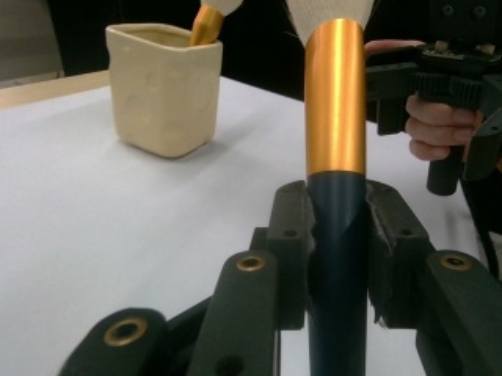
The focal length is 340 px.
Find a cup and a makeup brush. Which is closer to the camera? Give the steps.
Cup: at (163, 72), depth ≈ 28.8 cm
Makeup brush: at (200, 35), depth ≈ 32.0 cm
Depths: 28.8 < 32.0
Answer: cup
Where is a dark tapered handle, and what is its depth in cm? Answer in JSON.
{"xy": [446, 169], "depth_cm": 25.5}
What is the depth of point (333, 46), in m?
0.09
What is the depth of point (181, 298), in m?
0.21
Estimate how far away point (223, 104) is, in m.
0.49
